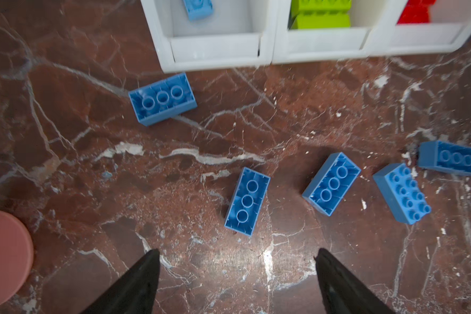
Q: Is the lime green lego located at (329, 20) the wrong answer to 'which is more to the right in this image, the lime green lego located at (329, 20) or the studs-up brick located at (405, 199)?'
A: yes
Q: Imagine showing someone this image flipped left-to-right; which object would they see farther left, the blue lego located at (249, 194) or the lime green lego located at (329, 20)?
A: the lime green lego
Q: If the blue lego located at (249, 194) were moved halfway toward the studs-up brick located at (405, 199), would it then be right of the studs-up brick located at (405, 199) in the camera's view?
A: no
Q: Reading the picture as a north-up map, is the lime green lego located at (329, 20) further south than the studs-up brick located at (405, 199)?
A: no
